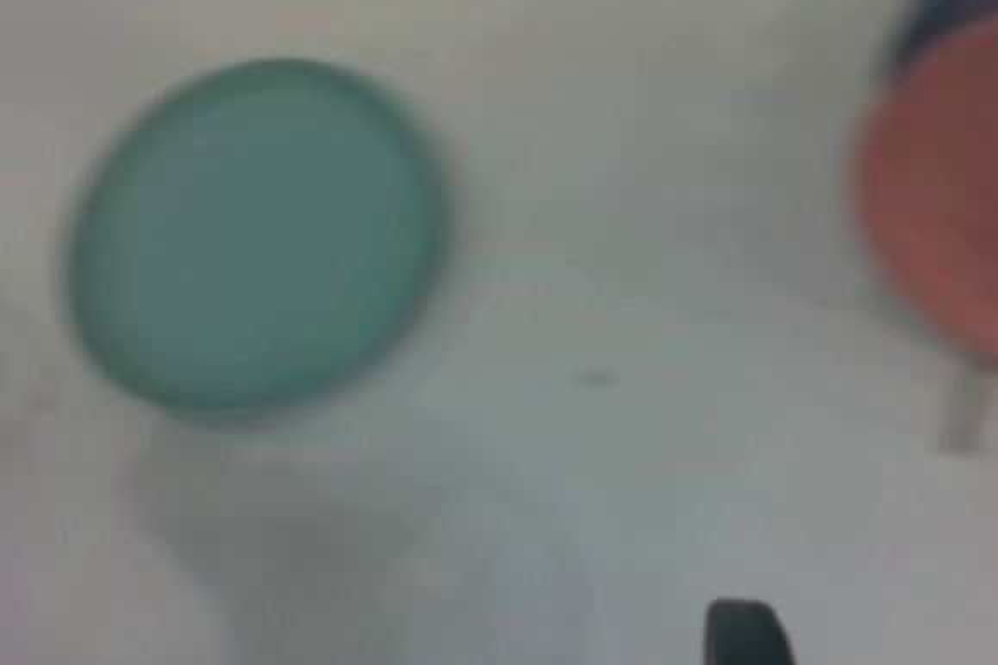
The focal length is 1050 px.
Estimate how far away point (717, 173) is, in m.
0.50
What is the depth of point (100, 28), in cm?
63.7
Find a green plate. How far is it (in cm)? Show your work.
Location: (259, 235)
Edge pixels: (91, 354), (414, 130)
Span in the image = sqrt((414 - 91)^2 + (354 - 130)^2) = 393 px
True span: about 19.7 cm
Distance from the camera = focal length * true span / span in the image = 1050 * 19.7 / 393 = 52.6 cm
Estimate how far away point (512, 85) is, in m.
0.55
